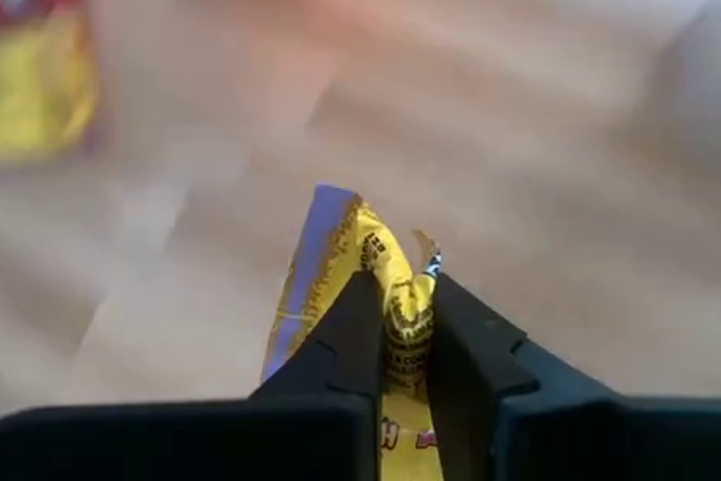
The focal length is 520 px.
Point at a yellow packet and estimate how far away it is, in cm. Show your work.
Pixel: (27, 105)
Endpoints: (22, 25), (33, 161)
Span in the image = √((33 - 22)² + (161 - 25)²) = 136 px
True span ≈ 8.1 cm
Depth = focal length · true span / span in the image = 520 · 8.1 / 136 = 31.0 cm
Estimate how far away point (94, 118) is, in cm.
29.4
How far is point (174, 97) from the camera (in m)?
0.292
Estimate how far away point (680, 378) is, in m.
0.236
